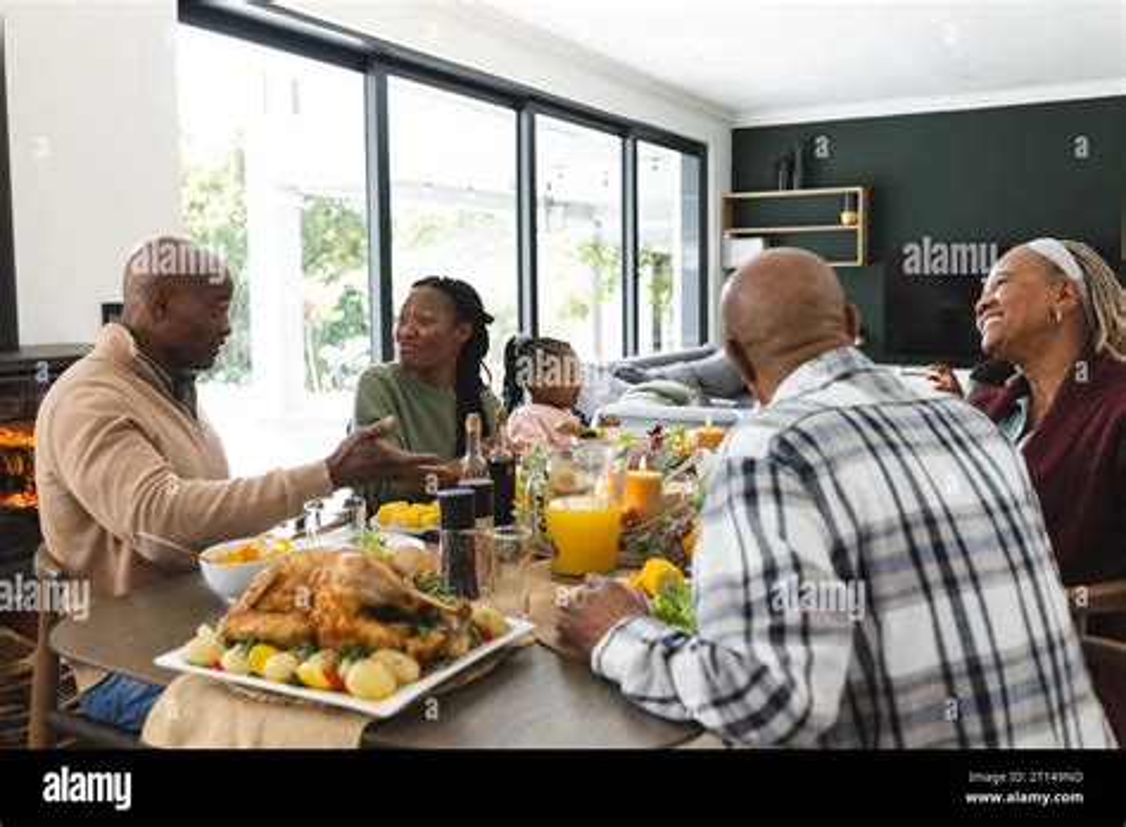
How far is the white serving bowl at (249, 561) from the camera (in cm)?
156.2
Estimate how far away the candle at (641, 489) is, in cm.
187.2
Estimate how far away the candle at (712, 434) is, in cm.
261.5
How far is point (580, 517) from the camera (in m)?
1.73
